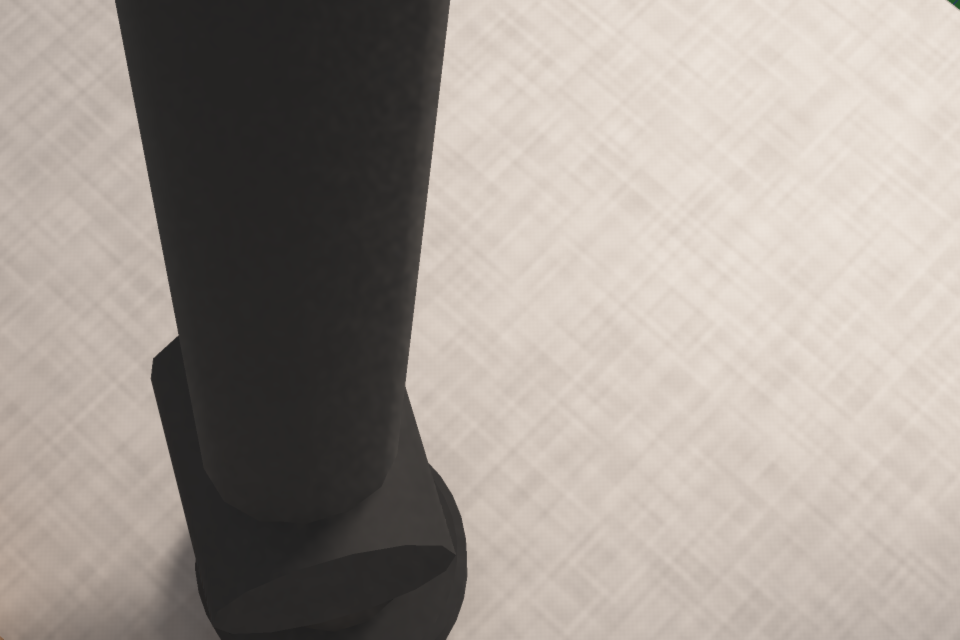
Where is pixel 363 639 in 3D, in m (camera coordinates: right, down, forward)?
(-0.050, 0.136, 0.818)

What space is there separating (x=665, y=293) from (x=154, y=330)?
242 millimetres

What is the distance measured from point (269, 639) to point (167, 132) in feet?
1.468

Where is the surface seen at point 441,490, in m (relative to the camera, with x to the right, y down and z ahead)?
(-0.017, 0.075, 0.841)

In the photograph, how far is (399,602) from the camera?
823 mm

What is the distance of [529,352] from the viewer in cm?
90.0

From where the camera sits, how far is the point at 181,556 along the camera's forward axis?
0.867m

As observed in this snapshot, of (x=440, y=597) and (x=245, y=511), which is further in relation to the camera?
(x=440, y=597)

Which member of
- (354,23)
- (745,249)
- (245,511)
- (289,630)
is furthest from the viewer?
(745,249)

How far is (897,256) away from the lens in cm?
91.5

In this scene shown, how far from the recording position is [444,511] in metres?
0.837

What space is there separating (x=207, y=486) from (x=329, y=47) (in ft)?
1.108

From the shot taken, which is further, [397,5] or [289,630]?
[289,630]

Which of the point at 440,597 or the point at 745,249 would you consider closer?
the point at 440,597

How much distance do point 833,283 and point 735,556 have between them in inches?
5.59

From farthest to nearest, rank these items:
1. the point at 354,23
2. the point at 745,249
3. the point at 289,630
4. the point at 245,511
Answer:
the point at 745,249 → the point at 289,630 → the point at 245,511 → the point at 354,23

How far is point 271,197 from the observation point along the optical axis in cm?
41.5

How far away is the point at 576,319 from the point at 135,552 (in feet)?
0.754

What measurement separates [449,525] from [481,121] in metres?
0.215

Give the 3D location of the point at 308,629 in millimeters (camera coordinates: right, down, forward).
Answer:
(-73, 132, 819)

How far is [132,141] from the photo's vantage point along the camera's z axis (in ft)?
3.082

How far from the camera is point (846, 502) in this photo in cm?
87.3

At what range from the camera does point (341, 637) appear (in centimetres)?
81.8
